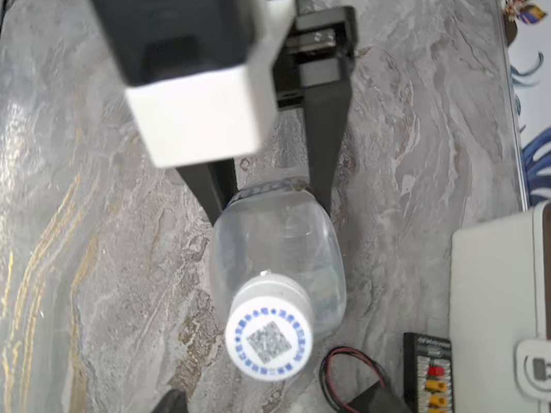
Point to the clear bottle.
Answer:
(285, 240)

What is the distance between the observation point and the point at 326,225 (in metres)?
0.16

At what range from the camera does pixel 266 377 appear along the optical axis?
117mm

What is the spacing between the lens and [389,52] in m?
0.52

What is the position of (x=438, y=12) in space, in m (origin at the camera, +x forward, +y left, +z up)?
(0.582, -0.275, 0.304)

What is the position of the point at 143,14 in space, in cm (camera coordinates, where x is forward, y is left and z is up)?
(7.5, 2.8, 3.8)

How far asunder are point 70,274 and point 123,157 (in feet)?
0.38

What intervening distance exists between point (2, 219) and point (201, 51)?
0.32m

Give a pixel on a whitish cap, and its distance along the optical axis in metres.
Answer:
[268, 338], 0.110 metres

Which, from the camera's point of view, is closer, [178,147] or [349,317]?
[178,147]

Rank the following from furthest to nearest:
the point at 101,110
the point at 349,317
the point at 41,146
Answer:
the point at 349,317 → the point at 101,110 → the point at 41,146

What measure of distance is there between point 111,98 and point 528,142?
2.129 ft

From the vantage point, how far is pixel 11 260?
305mm

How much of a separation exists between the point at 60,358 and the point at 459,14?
0.73 m

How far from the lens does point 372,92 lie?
0.49 m

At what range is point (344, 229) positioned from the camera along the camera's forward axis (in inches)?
16.97

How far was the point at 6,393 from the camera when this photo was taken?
28.6 centimetres

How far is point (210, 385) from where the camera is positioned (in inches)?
13.41

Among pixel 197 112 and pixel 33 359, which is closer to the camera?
pixel 197 112
